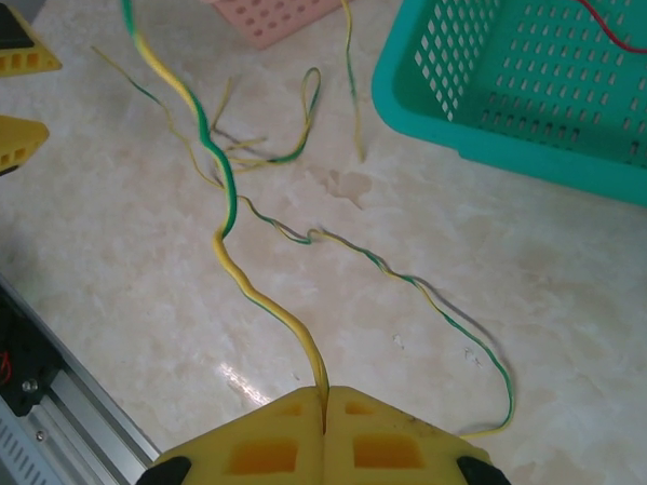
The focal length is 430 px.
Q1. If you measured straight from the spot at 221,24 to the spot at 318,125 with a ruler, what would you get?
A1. 17.1 cm

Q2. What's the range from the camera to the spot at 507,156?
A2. 21.0 cm

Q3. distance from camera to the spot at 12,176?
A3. 50.7 cm

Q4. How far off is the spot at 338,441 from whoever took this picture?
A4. 6.8 cm

